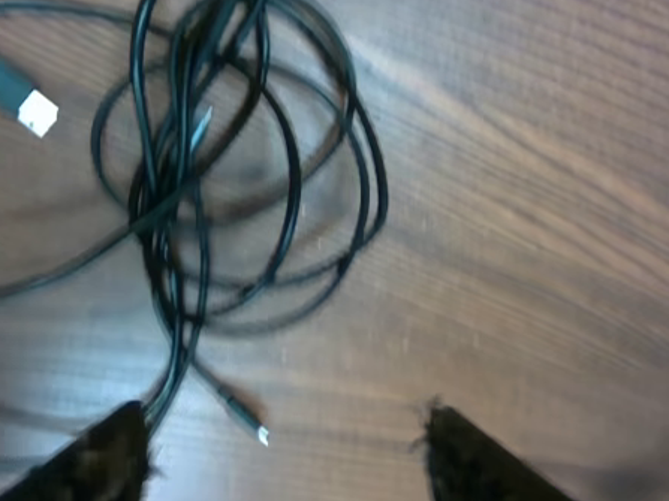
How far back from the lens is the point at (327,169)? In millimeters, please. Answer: 243 millimeters.
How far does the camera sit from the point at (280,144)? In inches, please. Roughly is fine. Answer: 9 inches.
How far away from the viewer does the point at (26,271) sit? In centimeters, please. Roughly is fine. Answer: 22 centimeters.
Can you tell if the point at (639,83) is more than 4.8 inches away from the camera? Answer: Yes.
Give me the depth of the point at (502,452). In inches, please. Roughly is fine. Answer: 3 inches.
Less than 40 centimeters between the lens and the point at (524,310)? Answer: Yes.
